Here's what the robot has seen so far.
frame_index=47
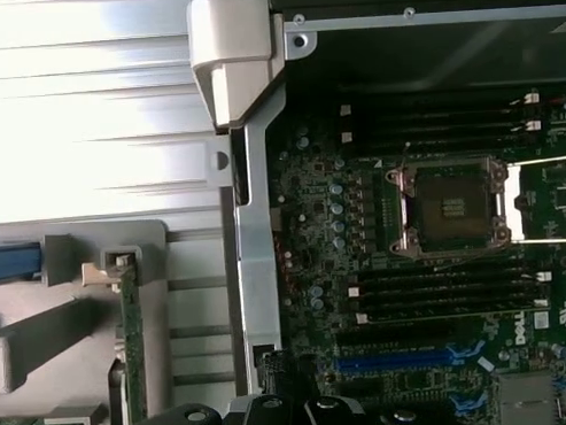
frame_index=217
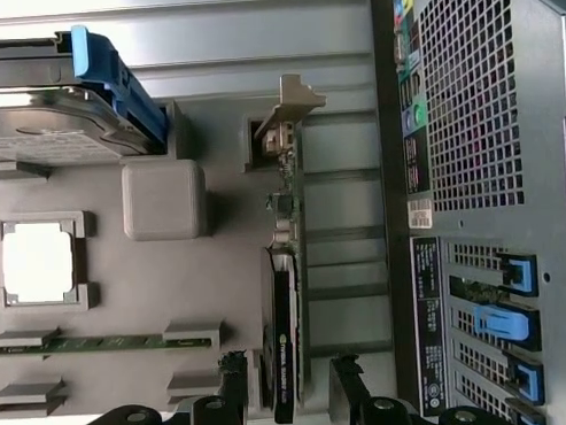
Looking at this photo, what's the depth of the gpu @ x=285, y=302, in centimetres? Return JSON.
{"value_cm": 22.8}
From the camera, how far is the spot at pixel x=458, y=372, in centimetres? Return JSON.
{"value_cm": 28.2}
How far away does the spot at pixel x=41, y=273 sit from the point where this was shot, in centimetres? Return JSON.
{"value_cm": 27.8}
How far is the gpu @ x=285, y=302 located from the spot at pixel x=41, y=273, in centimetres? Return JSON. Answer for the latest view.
{"value_cm": 16.3}
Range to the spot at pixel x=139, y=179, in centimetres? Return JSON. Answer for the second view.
{"value_cm": 16.1}
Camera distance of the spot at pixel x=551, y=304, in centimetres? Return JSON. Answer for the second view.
{"value_cm": 16.0}
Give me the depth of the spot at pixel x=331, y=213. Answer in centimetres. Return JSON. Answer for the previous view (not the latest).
{"value_cm": 35.5}
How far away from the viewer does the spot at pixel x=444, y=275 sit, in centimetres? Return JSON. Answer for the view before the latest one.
{"value_cm": 35.8}
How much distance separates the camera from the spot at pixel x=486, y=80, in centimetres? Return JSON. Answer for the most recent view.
{"value_cm": 19.8}
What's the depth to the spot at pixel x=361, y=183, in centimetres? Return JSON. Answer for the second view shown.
{"value_cm": 31.4}
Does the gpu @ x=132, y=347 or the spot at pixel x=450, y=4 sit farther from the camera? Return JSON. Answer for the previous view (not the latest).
{"value": "gpu @ x=132, y=347"}
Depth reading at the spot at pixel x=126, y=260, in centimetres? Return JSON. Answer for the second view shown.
{"value_cm": 29.8}
